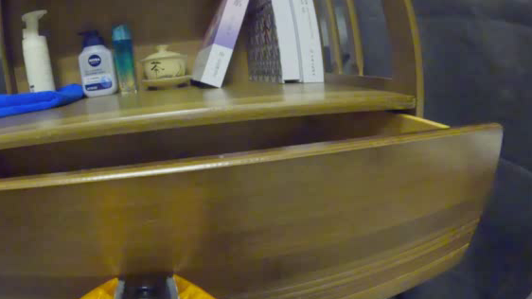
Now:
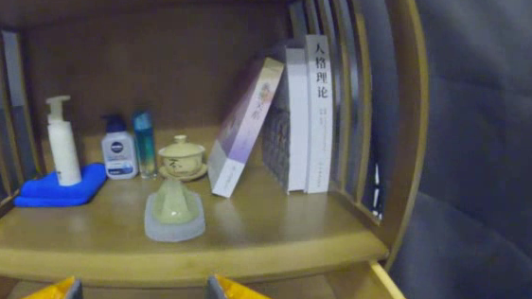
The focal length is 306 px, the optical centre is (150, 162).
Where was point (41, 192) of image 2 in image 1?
[9, 102]
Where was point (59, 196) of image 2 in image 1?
[29, 101]
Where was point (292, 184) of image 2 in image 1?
[285, 75]
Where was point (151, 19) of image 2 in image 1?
out of view
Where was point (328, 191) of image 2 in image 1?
[324, 80]
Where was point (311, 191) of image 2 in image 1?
[307, 80]
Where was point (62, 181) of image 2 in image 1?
[34, 90]
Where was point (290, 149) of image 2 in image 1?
[277, 39]
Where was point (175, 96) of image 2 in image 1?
[153, 15]
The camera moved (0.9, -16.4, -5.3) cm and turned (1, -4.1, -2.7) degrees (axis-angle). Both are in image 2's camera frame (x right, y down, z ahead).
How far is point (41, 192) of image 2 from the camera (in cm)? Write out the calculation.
Match in image 1: (9, 102)
Lens distortion: too large to triangulate
Depth: about 49.7 cm
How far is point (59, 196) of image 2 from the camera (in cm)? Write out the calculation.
Match in image 1: (29, 101)
Lens distortion: too large to triangulate
Depth: about 49.3 cm
